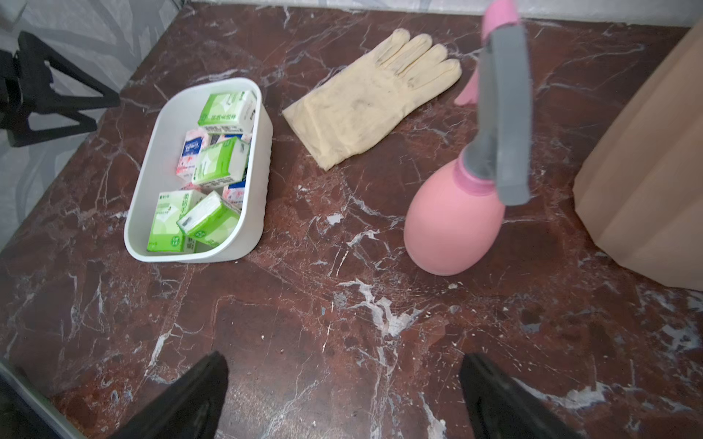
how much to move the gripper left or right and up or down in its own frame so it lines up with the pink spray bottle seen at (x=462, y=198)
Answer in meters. You'd move 0.079 m to the right and 0.026 m up.
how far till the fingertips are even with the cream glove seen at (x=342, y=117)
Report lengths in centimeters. Around 32.5 cm forward.
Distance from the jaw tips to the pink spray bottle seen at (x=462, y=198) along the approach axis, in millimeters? About 93 mm along the axis.
